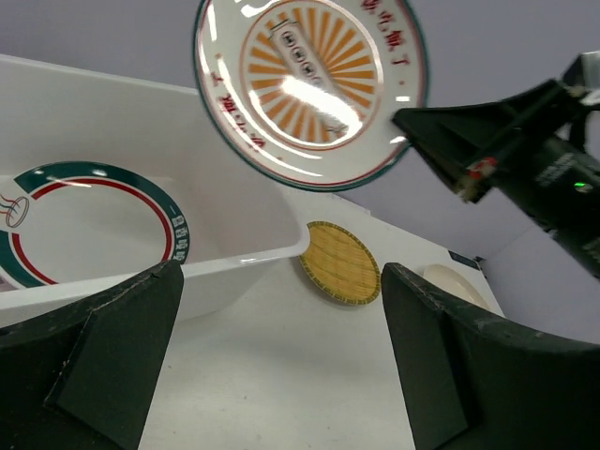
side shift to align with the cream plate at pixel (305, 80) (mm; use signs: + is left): -14
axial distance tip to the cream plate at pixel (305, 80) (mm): 206
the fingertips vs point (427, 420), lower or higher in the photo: higher
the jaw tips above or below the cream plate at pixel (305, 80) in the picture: below
